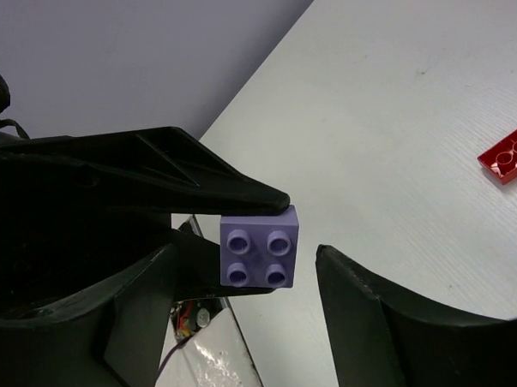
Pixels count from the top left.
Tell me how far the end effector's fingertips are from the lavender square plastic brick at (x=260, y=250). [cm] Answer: 1.1 cm.
